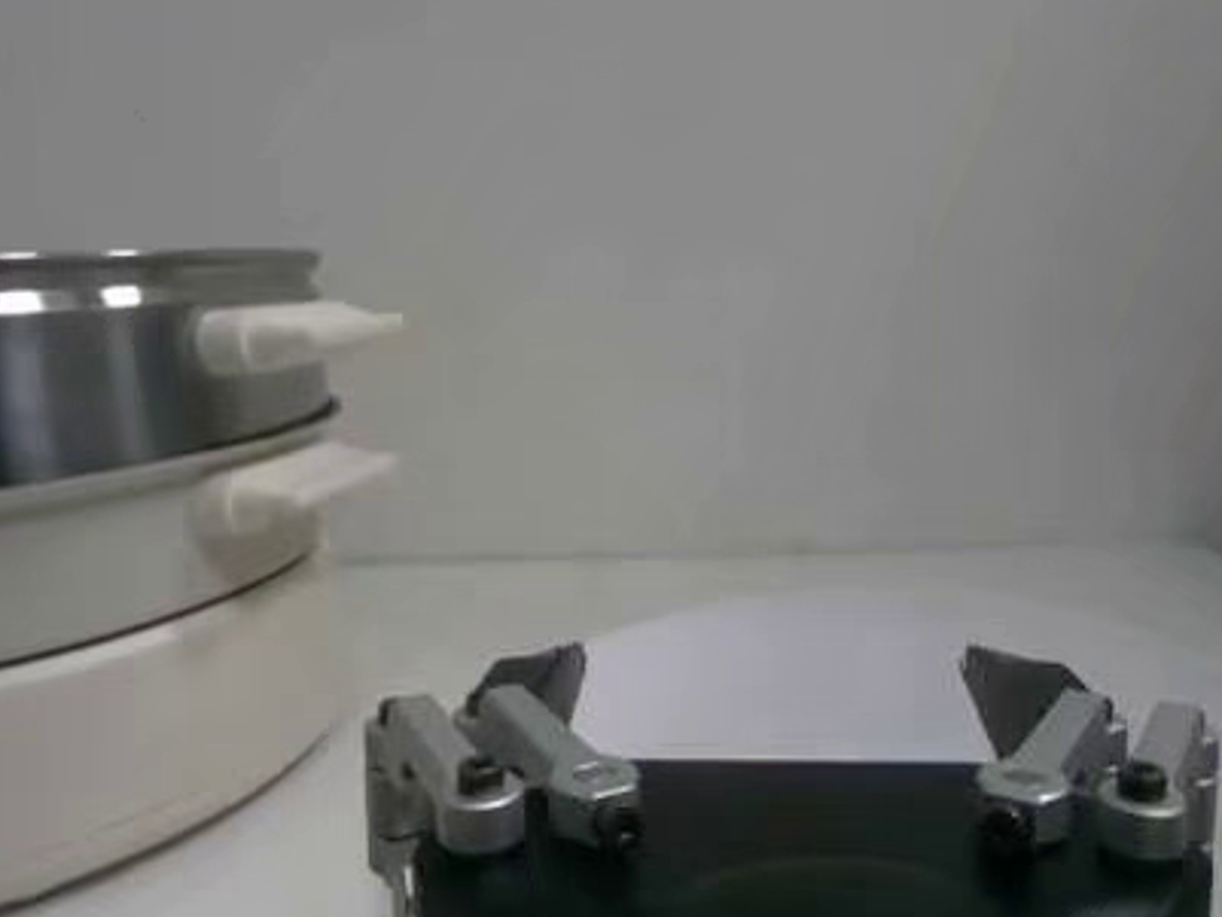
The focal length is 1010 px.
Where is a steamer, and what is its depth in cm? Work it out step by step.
Pixel: (19, 598)
Edges: (71, 257), (71, 881)
Apparent size = 881 − 257 = 624 px
Physical size ≈ 20.7 cm
Distance from the camera = focal length × physical size / apparent size = 1010 × 20.7 / 624 = 33.5 cm
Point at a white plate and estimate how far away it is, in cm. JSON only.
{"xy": [751, 665], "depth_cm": 48.5}
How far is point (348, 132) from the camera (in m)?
0.677
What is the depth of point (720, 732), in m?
0.434
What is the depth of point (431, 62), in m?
0.664
